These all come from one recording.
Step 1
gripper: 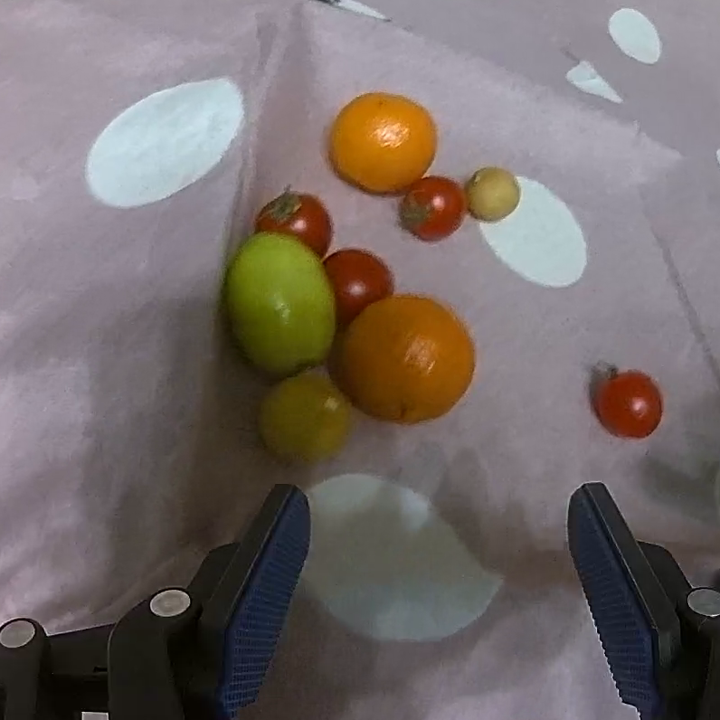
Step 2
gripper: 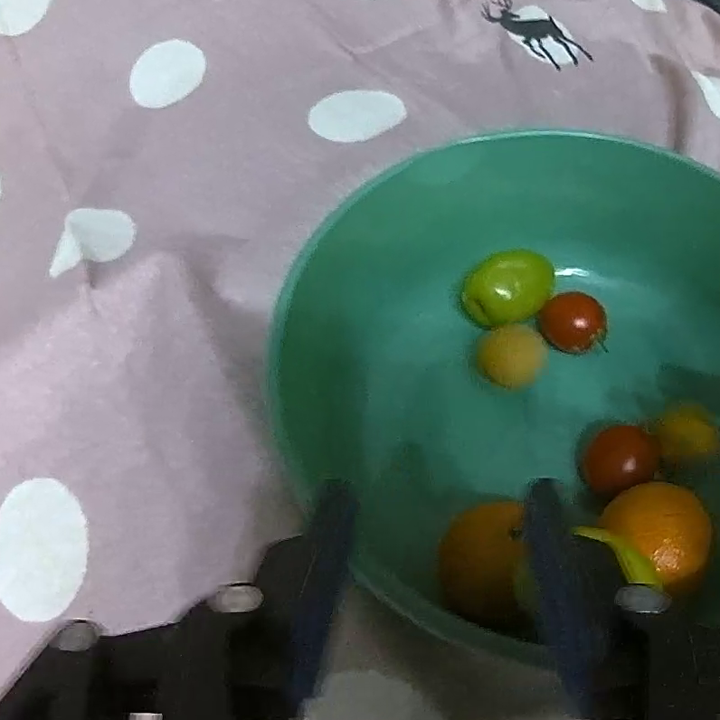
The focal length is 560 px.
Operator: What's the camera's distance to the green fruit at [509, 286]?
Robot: 24.3cm
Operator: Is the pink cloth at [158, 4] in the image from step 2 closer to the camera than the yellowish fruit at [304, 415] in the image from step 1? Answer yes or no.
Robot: No
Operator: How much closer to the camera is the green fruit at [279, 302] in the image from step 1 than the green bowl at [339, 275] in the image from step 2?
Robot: 4.3cm
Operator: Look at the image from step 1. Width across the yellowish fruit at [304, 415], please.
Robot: 2.7cm
